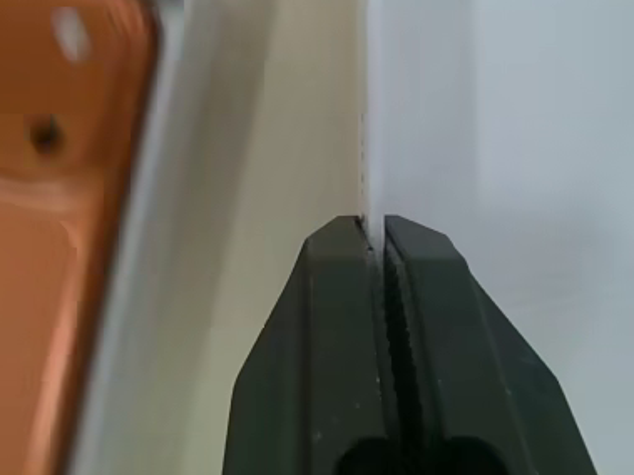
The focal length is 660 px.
foreground pick, the spot at pixel 183,29 vs the spot at pixel 365,228: The spot at pixel 365,228
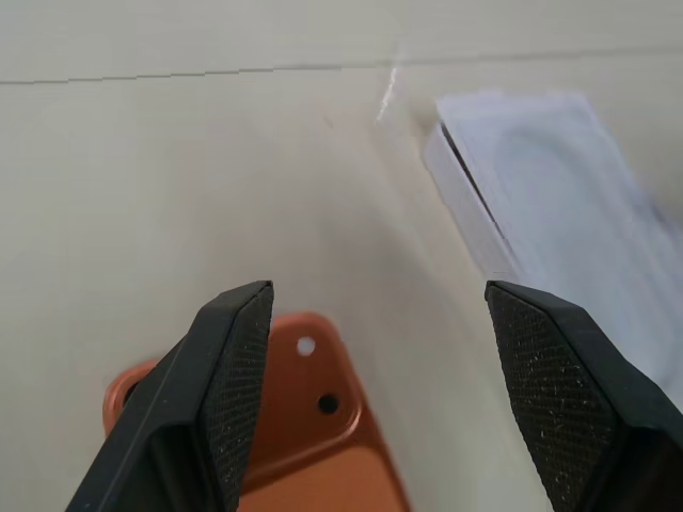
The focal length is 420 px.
foreground pick, the spot at pixel 566,424 vs the spot at pixel 356,377: The spot at pixel 566,424
